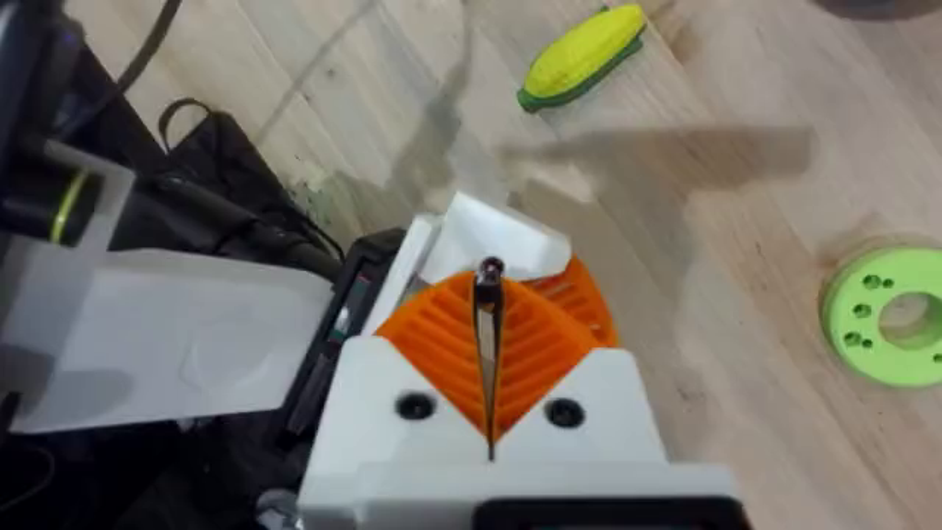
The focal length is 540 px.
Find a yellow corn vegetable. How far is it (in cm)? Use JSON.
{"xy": [585, 53], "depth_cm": 32.9}
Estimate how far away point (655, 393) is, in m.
0.395
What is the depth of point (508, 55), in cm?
36.7
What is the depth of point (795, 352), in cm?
36.8
